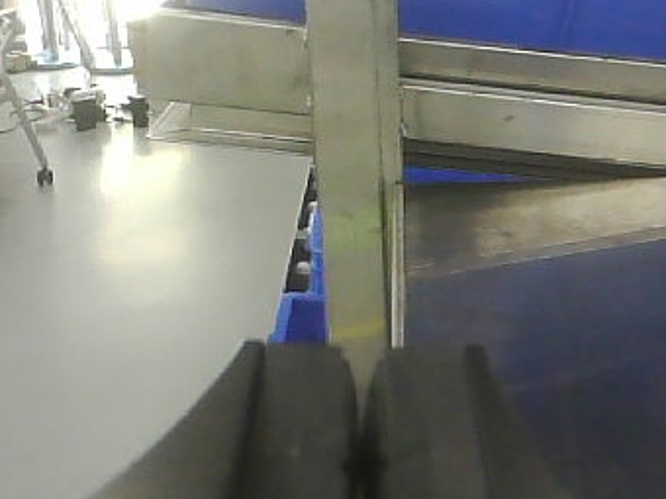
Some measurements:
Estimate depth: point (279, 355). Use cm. 11.3 centimetres.
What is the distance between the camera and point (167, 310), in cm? 217.0 centimetres.
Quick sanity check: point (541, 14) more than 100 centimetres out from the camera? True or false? False.
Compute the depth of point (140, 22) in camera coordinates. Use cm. 70.1 centimetres.
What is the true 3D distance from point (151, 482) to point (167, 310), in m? 2.116 metres.
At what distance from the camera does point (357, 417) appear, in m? 0.102 metres.
